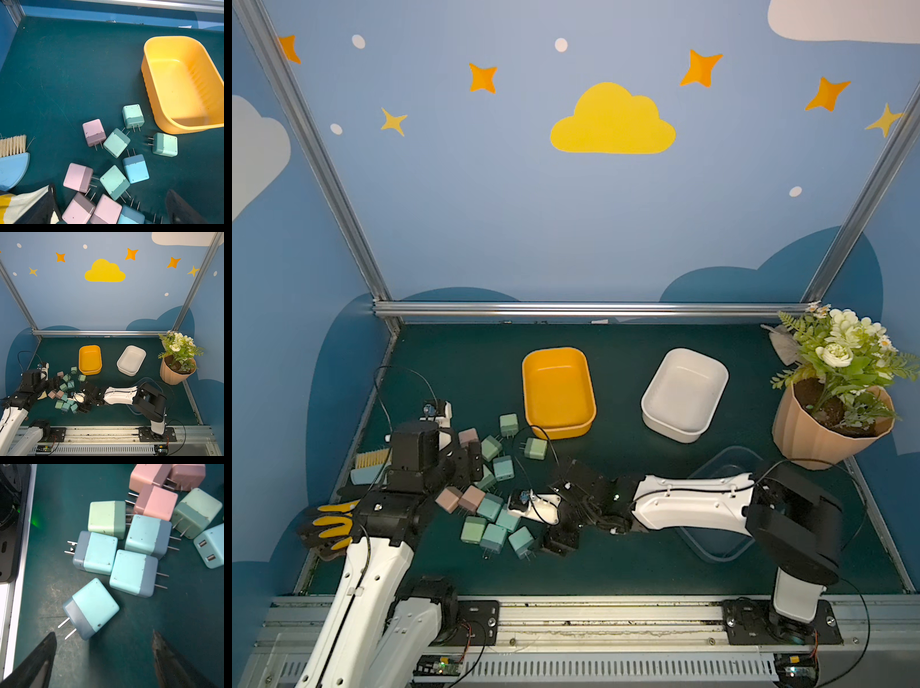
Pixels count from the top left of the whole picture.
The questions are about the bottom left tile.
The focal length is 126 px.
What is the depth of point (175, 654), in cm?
7.6
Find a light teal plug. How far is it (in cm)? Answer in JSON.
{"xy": [91, 607], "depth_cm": 13.1}
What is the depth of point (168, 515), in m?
0.156
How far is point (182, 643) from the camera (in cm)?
13.9
